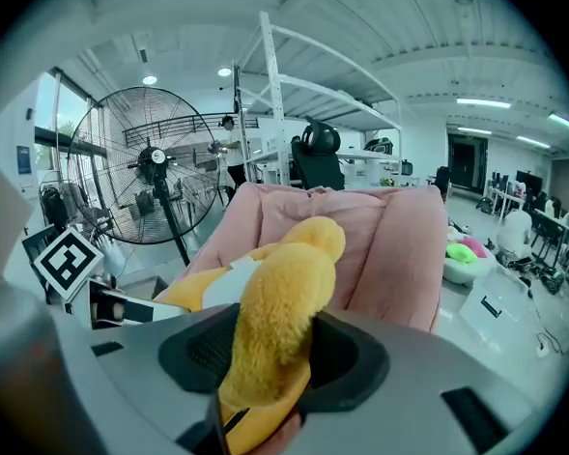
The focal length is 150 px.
| farther one between the orange flower pillow at pixel x=286, y=272 and point x=308, y=130 | Point x=308, y=130. |
| farther one between point x=354, y=150 and point x=295, y=353 | Point x=354, y=150. |
| farther one between point x=387, y=318 and point x=235, y=319 | Point x=387, y=318. |
| farther one between point x=242, y=144 and point x=230, y=245 | Point x=242, y=144. |
| point x=354, y=150 to the orange flower pillow at pixel x=286, y=272 straight line | 130.7 centimeters. |
| point x=230, y=245 to point x=235, y=319 dist | 41.7 centimeters. |
